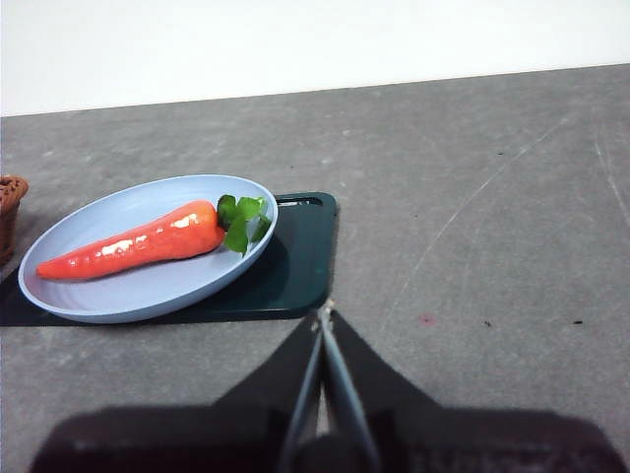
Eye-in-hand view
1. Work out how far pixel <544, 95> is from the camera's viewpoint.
Close to 58.5 centimeters.
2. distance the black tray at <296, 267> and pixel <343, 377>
Best guess: 24.4 centimeters.
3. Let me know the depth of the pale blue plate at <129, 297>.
Its depth is about 32.5 centimeters.
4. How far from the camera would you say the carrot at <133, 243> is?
It's roughly 33.5 centimeters from the lens.
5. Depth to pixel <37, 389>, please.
Looks like 27.3 centimeters.
